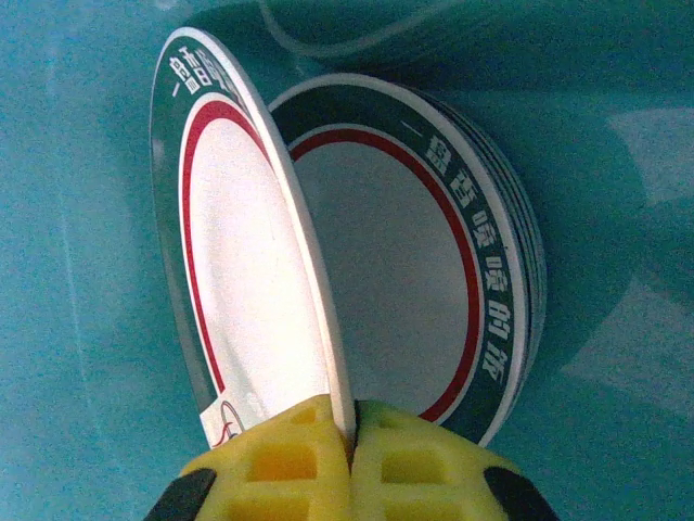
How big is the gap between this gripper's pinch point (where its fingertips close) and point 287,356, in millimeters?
66

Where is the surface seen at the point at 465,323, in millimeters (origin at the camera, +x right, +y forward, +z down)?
(49, 167, 24)

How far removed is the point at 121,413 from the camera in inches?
8.98

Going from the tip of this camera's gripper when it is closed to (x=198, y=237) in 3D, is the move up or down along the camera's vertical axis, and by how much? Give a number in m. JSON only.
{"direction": "up", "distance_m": 0.045}

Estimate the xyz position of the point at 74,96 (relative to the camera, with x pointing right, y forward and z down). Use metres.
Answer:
(-0.105, 0.165, -0.065)

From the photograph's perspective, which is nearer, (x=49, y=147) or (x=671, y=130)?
(x=671, y=130)

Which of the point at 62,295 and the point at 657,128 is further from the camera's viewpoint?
the point at 62,295

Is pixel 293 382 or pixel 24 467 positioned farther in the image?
pixel 24 467

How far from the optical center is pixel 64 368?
8.28 inches

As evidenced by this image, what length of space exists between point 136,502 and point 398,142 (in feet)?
0.664

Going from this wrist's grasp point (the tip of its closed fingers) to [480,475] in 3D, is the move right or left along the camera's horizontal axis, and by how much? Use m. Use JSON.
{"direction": "right", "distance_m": 0.019}

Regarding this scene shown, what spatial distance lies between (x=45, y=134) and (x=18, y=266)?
0.193 ft

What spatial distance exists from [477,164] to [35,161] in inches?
6.78

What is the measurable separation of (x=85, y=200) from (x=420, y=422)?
0.597ft

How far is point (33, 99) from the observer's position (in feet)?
0.520

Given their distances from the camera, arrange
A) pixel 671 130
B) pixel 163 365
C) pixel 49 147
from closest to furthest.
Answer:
pixel 671 130
pixel 49 147
pixel 163 365

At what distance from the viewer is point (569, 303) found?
0.170 m

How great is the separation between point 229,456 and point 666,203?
15.6cm

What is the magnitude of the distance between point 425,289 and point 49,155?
0.166 metres

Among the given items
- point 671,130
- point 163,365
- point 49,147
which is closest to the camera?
point 671,130

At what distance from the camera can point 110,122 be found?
0.180 metres

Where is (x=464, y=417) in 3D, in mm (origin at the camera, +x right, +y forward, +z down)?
(49, 168, 61)

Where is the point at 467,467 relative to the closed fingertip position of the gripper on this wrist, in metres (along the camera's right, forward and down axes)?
(0.017, -0.030, -0.004)

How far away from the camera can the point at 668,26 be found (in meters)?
0.137

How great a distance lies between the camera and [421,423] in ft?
0.255

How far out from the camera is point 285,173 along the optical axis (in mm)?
79

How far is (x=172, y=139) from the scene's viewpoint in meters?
0.166
